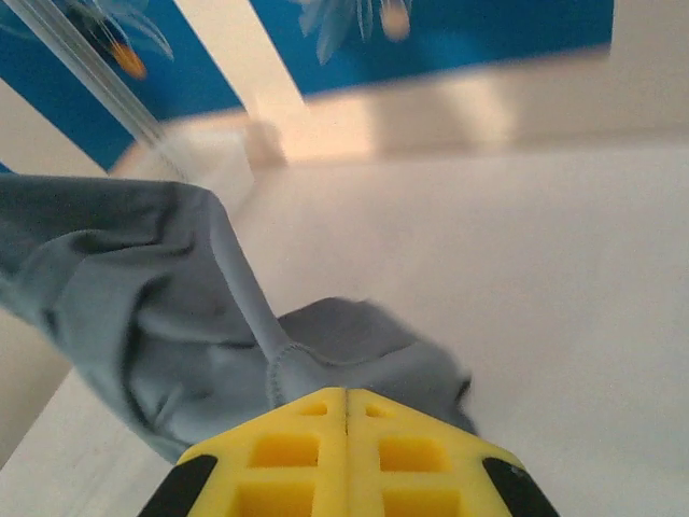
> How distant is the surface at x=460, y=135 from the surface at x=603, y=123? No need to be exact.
roughly 18 cm
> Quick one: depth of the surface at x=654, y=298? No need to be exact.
roughly 41 cm
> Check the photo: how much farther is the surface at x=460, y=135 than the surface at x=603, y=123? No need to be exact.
roughly 9 cm
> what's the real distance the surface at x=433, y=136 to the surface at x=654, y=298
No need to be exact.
roughly 36 cm
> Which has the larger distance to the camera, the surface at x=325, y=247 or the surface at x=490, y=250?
the surface at x=325, y=247
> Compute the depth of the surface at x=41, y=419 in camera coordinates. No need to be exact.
roughly 67 cm
